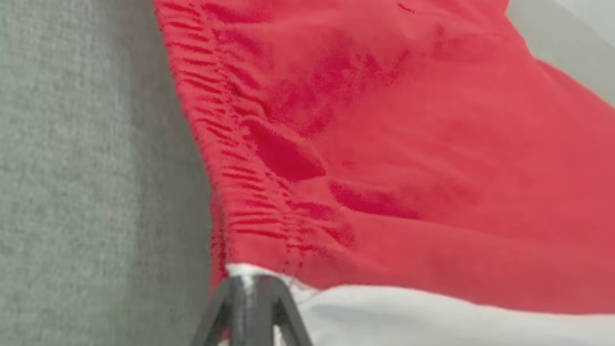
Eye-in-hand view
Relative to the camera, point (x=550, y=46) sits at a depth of 44.6 cm.
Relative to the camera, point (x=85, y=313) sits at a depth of 11.2 cm.
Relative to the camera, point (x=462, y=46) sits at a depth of 27.5 cm.
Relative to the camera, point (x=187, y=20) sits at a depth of 16.6 cm.
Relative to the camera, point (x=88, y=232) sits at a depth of 12.1 cm.
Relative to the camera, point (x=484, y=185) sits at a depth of 22.9 cm.
